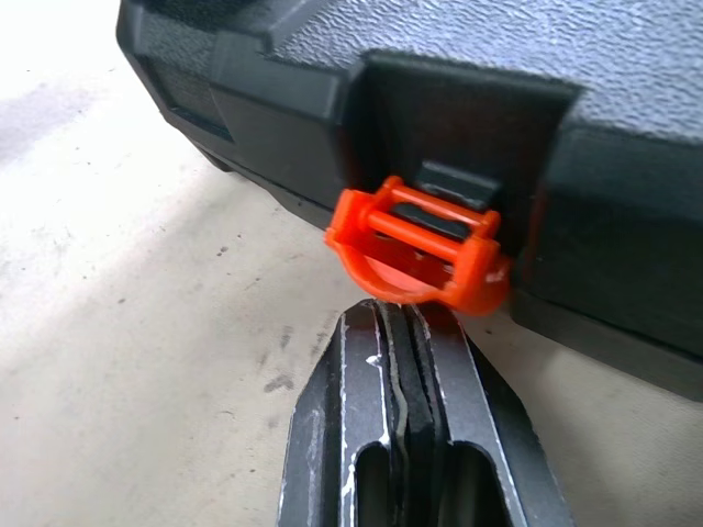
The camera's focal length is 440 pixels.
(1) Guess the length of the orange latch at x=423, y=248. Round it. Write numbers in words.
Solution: three centimetres
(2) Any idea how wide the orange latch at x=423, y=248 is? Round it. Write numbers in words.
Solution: two centimetres
